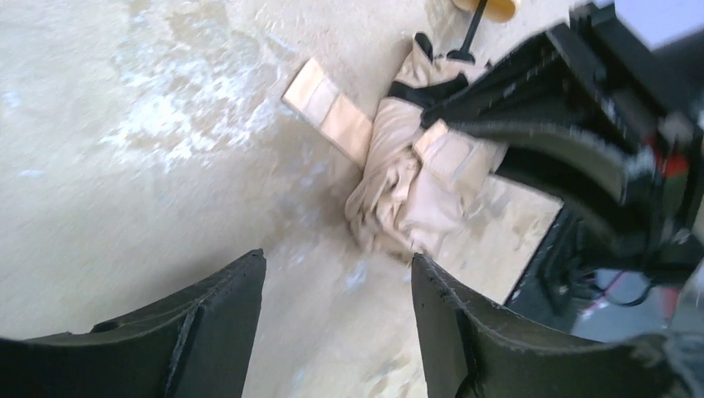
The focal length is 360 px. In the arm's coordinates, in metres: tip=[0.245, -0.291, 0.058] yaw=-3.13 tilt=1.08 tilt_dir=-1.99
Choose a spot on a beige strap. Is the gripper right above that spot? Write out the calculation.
Beige strap: at (314, 97)
Where the gripper would land: (282, 254)
Offset right in the picture: about 0.015 m
Offset up in the picture: about 0.087 m
Picture right, in the arm's axes = (cos(yaw), sin(yaw)) = (cos(-3.13), sin(-3.13)) = (-1.000, -0.012)
Picture up, in the arm's axes = (-sin(yaw), cos(yaw)) = (0.012, -1.000)
Move = offset right * picture right + offset up * picture up = 0.015 * (-1.000, -0.012) + 0.087 * (0.012, -1.000) = (-0.014, -0.087) m
Target = tip + move = (0.245, -0.291) + (-0.014, -0.087) = (0.231, -0.378) m
Distance to move = sqrt((-0.014)^2 + (-0.087)^2) = 0.088 m
Lined up (within 0.02 m)? 0.088 >= 0.02, so no
